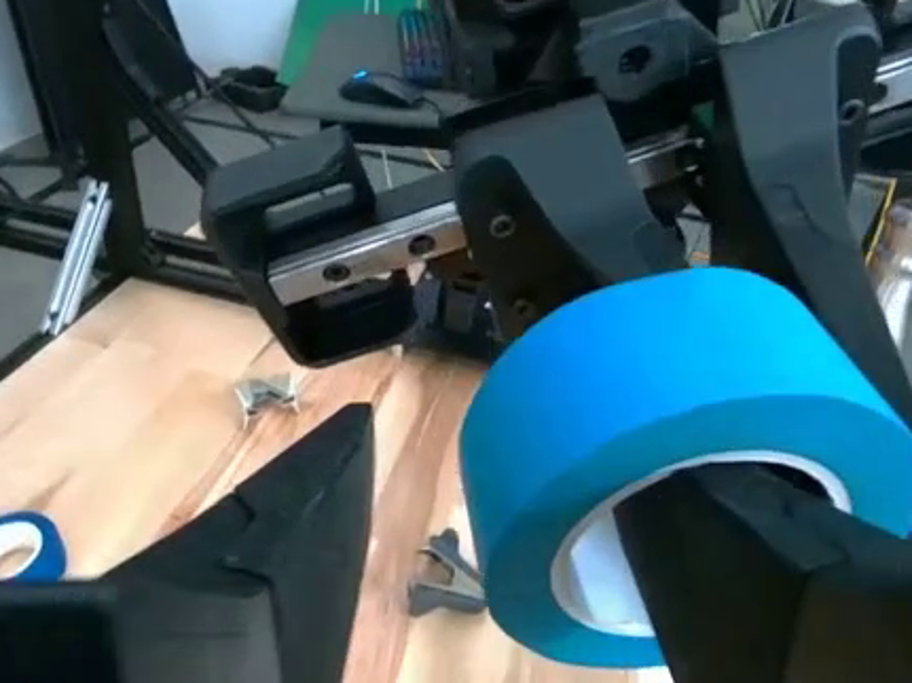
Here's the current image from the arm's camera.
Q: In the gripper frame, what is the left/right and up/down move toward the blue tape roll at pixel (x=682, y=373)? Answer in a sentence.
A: In the wrist camera view, aligning the jaws with the blue tape roll at pixel (x=682, y=373) takes a move of 2 cm right and 2 cm up.
